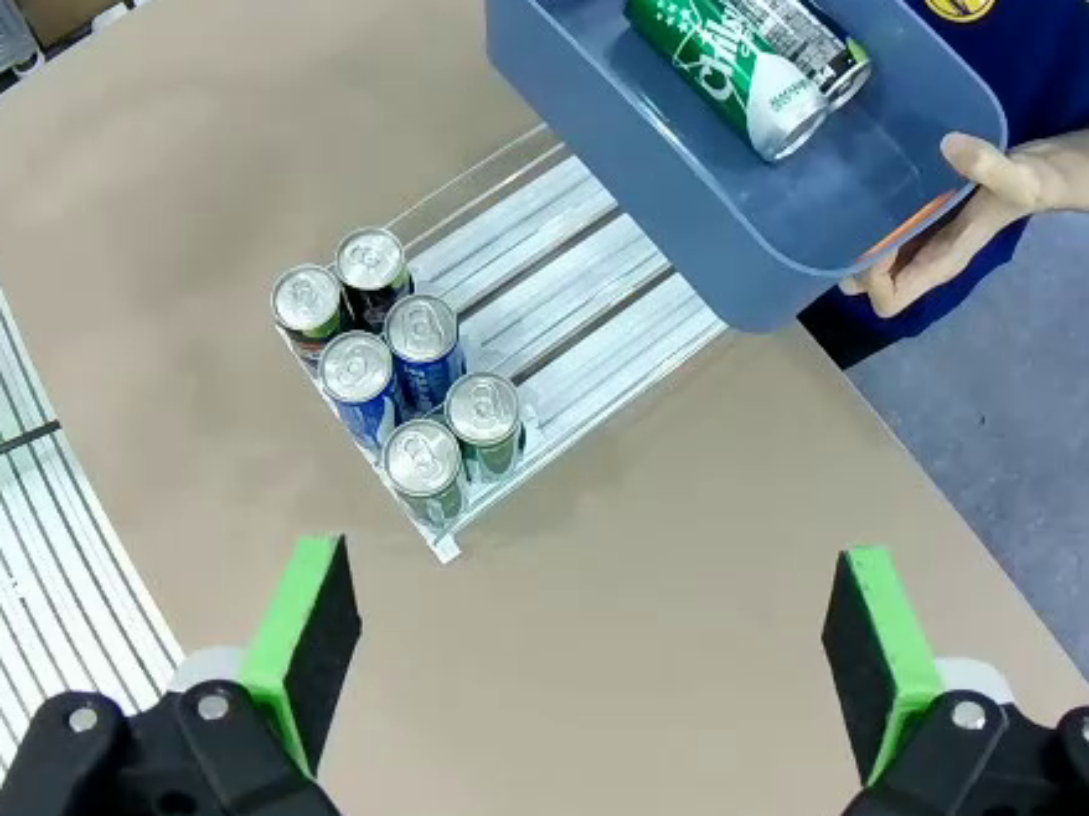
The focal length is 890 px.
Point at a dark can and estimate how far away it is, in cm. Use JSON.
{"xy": [420, 328], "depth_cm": 60.7}
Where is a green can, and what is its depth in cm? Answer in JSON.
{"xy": [695, 31], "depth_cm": 49.8}
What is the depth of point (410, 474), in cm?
57.1
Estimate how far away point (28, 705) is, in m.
0.718
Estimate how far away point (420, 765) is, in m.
0.625
